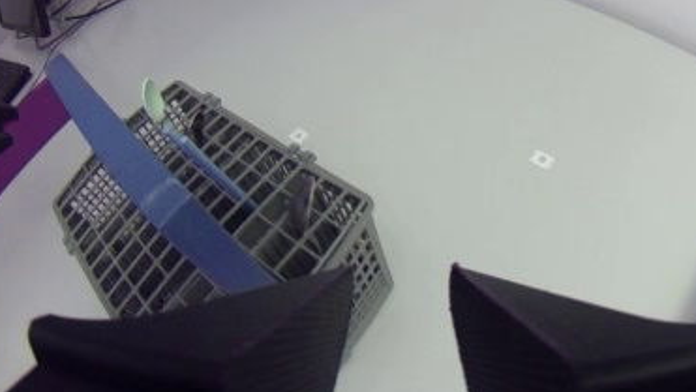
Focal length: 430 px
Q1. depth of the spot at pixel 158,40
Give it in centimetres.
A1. 63 cm.

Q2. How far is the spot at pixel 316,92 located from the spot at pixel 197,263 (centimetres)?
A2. It comes to 34 cm.

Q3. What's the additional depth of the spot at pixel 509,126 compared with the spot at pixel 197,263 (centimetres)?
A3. My estimate is 22 cm.

